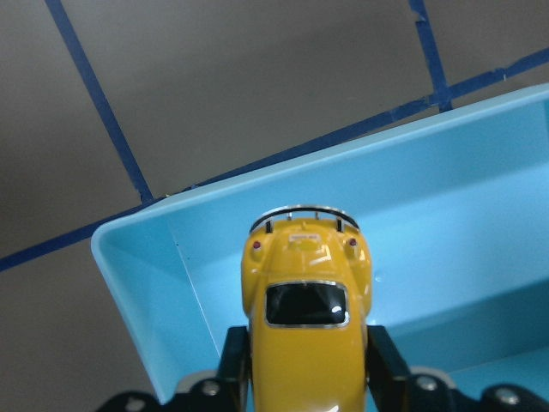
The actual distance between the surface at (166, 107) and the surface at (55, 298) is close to 18.5 centimeters.
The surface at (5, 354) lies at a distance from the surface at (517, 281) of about 43.9 centimeters.
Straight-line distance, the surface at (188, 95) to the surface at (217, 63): 3.2 centimeters.
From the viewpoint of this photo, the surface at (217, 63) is 29.1 centimeters away.
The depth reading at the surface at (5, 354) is 34.1 centimeters.
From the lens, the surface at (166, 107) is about 29.7 centimeters away.
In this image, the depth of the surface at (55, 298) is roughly 33.0 centimeters.
